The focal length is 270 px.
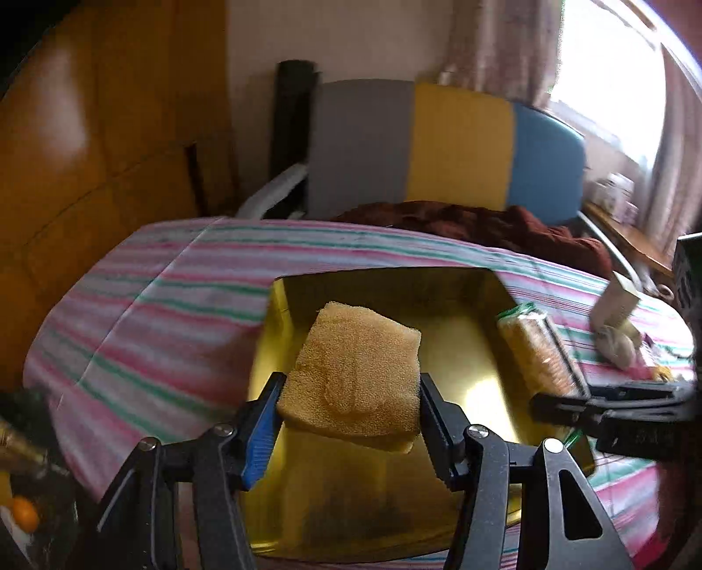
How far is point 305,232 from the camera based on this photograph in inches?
18.84

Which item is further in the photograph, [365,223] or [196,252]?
[365,223]

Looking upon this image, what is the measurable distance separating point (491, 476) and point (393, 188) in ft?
3.197

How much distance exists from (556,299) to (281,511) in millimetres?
483

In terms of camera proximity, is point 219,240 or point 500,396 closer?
point 500,396

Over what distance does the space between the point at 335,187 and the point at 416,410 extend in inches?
38.22

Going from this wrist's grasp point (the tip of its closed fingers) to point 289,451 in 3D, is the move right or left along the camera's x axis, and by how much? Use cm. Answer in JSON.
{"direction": "left", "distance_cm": 5.1}

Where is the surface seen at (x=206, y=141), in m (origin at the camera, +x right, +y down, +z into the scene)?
(-0.632, -0.737, 0.905)

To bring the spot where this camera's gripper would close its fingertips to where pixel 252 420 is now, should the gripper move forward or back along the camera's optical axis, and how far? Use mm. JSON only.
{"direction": "back", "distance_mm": 50}

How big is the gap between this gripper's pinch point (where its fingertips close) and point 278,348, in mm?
164

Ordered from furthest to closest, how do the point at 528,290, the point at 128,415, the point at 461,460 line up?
the point at 528,290, the point at 128,415, the point at 461,460

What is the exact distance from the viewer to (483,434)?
71 mm

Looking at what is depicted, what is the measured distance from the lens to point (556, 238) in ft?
1.803

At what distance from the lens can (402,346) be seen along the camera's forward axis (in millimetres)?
119

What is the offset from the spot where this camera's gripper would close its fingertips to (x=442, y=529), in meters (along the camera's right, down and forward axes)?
(0.074, 0.141, 0.020)

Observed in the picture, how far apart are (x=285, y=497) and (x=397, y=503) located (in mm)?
90

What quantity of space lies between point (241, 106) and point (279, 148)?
423 millimetres

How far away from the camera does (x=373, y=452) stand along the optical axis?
0.679 feet

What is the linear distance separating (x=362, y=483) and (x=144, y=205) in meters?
0.999

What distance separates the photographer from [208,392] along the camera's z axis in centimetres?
24.5

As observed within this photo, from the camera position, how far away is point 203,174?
955 mm

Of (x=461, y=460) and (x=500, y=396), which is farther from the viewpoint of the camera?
(x=500, y=396)

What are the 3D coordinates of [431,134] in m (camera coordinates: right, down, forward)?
(0.283, -0.599, 0.766)

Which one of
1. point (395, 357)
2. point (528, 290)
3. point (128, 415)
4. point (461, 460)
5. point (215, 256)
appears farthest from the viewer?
point (215, 256)

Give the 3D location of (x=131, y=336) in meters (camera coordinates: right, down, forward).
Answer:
(-0.313, 0.042, 0.292)

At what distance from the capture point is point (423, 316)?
0.323m

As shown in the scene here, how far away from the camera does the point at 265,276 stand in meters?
0.383
